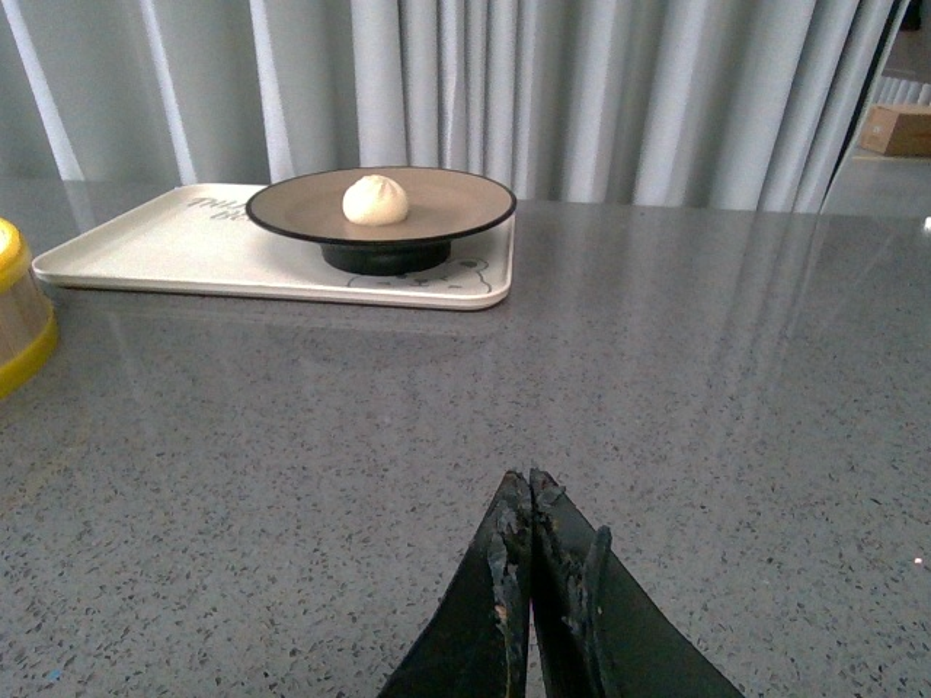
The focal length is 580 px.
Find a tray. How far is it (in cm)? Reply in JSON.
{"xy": [189, 240], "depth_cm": 54.8}
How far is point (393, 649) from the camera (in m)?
0.198
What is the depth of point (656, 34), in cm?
62.0
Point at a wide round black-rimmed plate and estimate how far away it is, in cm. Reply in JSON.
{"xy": [454, 204], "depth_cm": 54.3}
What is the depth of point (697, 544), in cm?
24.2
